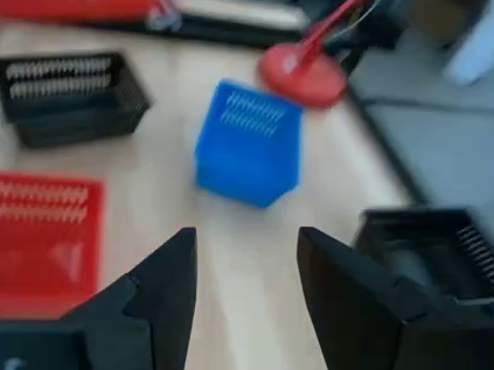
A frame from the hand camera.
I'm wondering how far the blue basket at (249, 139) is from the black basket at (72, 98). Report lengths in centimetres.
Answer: ~23.6 centimeters
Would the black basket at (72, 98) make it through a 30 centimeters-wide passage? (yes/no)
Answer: yes
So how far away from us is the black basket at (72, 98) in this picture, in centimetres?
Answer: ~48.0 centimeters
